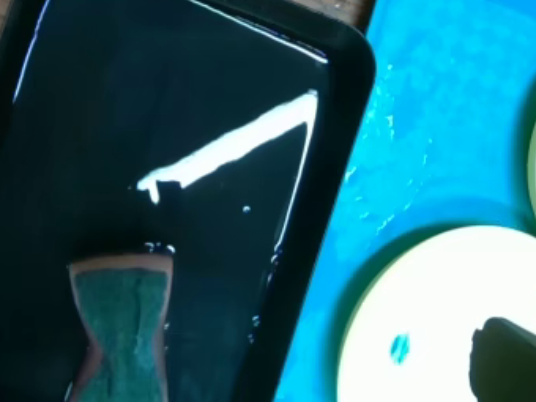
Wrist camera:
Give the lateral move that would center the gripper on the sponge at [120, 338]. [millimeters] Answer in JSON. Positive means right.
Answer:
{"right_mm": -53}
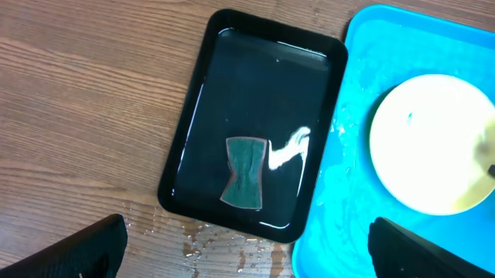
Give the lateral move that would center the gripper on the black tray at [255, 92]. [millimeters] Answer in JSON. Use signs: + is right.
Answer:
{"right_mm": 10}
